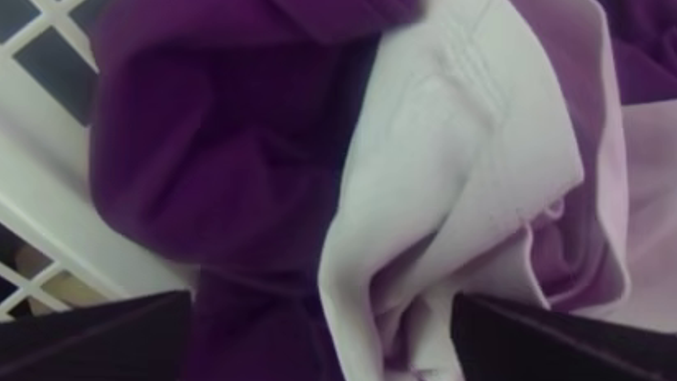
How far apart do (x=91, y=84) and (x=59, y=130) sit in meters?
0.018

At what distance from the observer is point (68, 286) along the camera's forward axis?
202 millimetres

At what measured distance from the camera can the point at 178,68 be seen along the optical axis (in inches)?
5.23

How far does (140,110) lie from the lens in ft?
0.442

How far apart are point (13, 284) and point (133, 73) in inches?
4.57

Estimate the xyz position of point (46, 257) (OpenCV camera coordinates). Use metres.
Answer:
(-0.108, 0.026, 0.190)

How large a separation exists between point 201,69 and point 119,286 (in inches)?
4.31

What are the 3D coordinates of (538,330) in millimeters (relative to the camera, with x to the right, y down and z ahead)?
(28, 20, 75)

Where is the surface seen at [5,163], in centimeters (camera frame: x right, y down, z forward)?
(-10.1, -0.7, 15.2)

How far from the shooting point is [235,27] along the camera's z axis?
12.7 cm

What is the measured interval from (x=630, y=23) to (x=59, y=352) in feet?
0.643

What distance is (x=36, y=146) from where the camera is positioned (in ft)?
0.506

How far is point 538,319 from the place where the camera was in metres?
0.079

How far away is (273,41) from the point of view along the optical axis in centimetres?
13.3

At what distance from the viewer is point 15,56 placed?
0.438 ft

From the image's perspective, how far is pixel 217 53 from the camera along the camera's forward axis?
0.442 ft
